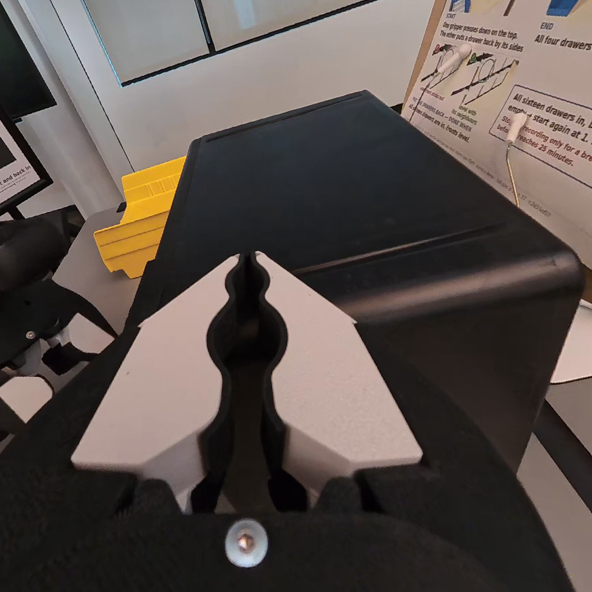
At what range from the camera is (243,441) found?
0.16 metres

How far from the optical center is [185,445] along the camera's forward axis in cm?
6.6

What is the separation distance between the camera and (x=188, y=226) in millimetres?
194

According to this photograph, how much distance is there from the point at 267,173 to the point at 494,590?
8.34 inches

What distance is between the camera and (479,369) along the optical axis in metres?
0.15

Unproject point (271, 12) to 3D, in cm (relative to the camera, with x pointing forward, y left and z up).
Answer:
(244.4, 19.9, 193.9)

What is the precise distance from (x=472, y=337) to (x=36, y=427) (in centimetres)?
13.5

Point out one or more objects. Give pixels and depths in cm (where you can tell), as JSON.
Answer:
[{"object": "yellow bin", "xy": [142, 218]}, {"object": "instruction board", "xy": [581, 38], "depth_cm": 23.1}]

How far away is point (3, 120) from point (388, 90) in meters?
2.69

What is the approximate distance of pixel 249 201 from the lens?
0.657 ft

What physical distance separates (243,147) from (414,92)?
229mm

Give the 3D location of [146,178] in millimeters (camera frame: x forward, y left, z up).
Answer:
(656, 289, 224)

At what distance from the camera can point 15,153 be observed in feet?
2.80

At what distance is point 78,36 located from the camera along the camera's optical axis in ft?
7.32

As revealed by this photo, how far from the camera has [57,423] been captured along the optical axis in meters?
0.07
